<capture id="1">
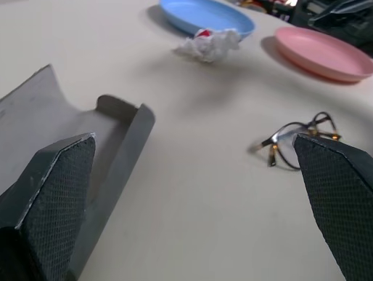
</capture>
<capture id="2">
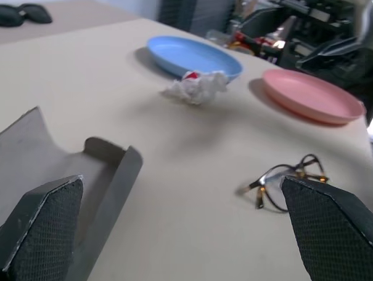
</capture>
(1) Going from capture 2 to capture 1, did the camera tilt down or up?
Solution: Down.
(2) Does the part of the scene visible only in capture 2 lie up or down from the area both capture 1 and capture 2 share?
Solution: Up.
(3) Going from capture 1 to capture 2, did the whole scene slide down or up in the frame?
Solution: Down.
